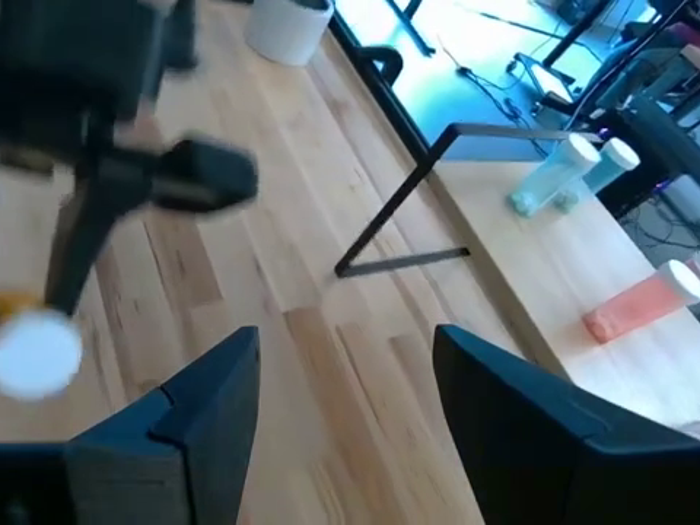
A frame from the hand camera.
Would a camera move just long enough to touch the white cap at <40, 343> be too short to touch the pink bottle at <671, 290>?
Yes
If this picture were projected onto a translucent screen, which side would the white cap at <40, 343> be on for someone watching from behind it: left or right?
Right
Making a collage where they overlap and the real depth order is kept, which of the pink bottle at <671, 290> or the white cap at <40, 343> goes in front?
The white cap
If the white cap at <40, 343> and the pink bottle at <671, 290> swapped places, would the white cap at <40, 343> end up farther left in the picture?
No
